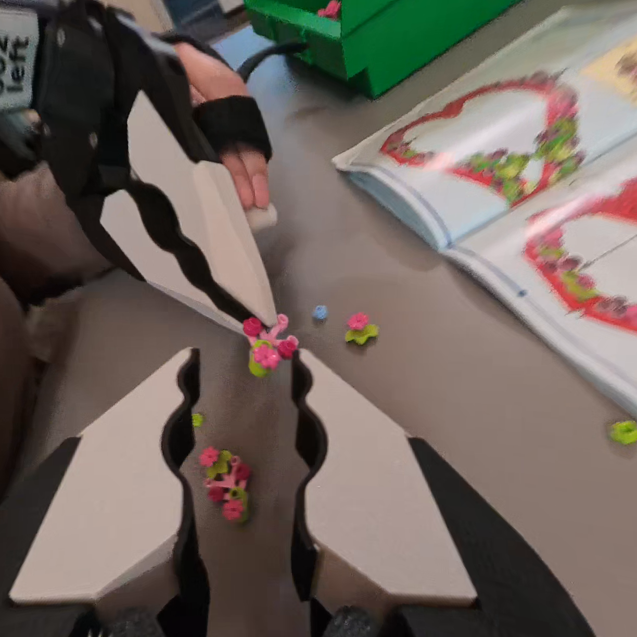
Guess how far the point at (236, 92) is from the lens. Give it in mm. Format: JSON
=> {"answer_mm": 206}
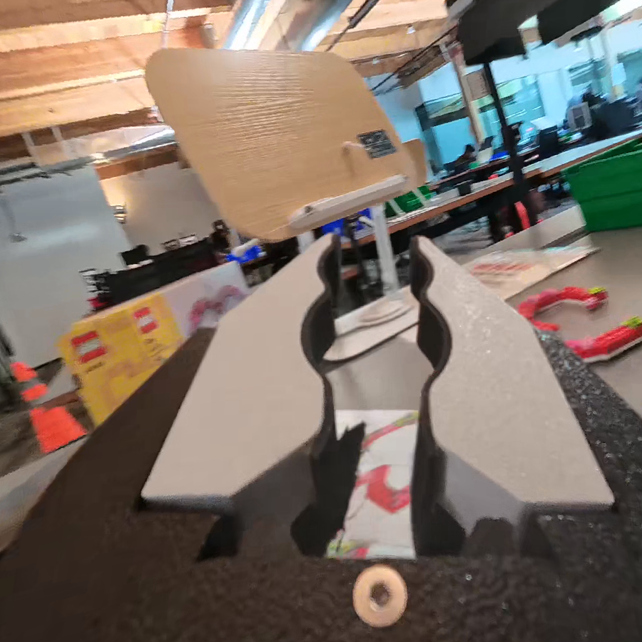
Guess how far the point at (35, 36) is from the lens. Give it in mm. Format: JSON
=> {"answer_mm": 4574}
